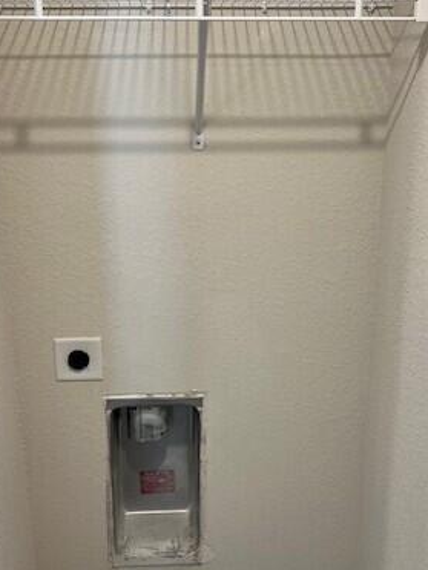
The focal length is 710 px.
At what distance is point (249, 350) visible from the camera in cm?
183

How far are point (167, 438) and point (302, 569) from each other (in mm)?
547

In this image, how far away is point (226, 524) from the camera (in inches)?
77.7

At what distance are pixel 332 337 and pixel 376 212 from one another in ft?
1.11

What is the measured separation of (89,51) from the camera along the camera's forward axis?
1603 mm

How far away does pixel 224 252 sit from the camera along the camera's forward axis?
175 centimetres

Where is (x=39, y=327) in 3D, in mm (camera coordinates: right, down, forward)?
(-436, 106, 1768)

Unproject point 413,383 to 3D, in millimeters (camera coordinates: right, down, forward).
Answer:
(426, 212, 1516)

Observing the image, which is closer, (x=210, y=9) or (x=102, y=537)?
(x=210, y=9)

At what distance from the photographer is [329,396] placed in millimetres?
1877

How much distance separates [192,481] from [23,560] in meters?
0.51

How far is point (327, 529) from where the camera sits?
6.53 ft

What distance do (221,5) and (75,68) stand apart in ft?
1.15

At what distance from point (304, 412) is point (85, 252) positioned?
0.71 m

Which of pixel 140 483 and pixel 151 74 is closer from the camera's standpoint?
pixel 151 74

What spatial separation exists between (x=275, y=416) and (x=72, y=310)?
0.60 m

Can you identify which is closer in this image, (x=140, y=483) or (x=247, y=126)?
(x=247, y=126)

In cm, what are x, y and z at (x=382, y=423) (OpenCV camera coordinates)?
(41, 34, 174)

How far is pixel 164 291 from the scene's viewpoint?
1.77 meters

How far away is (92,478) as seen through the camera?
190 centimetres

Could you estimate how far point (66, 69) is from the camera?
1.61m
